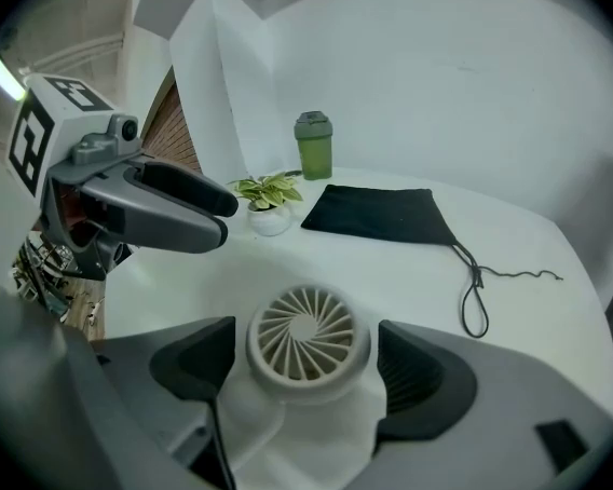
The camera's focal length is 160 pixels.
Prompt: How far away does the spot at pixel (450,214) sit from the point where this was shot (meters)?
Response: Around 0.208 m.

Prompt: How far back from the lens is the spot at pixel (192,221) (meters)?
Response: Around 0.083 m.

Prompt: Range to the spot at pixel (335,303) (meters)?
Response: Around 0.079 m.

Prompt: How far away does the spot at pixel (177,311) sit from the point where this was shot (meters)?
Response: Around 0.145 m.

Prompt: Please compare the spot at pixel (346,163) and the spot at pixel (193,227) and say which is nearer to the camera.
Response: The spot at pixel (193,227).

